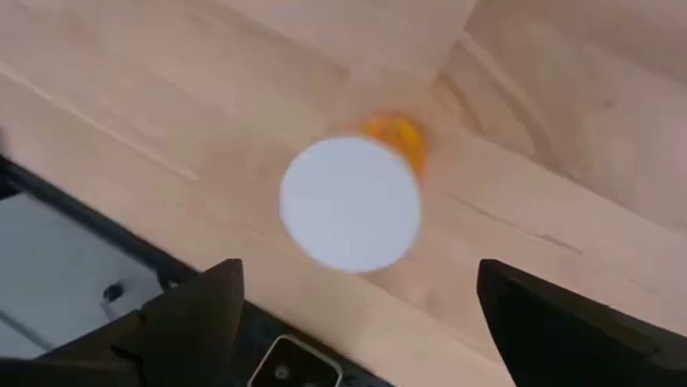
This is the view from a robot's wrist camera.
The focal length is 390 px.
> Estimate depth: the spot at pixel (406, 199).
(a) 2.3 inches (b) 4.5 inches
(b)
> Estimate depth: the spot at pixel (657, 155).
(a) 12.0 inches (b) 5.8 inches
(b)
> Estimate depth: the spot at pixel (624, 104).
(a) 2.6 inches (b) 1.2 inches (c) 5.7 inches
(c)
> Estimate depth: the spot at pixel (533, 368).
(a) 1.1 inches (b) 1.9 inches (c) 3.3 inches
(c)
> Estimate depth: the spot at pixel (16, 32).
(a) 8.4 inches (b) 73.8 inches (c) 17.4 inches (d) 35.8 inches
(a)
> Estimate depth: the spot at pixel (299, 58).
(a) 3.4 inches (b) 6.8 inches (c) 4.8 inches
(b)
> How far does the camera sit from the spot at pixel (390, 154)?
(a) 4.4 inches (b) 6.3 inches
(a)
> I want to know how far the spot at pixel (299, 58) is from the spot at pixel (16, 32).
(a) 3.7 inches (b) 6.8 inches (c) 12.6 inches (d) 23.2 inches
(b)
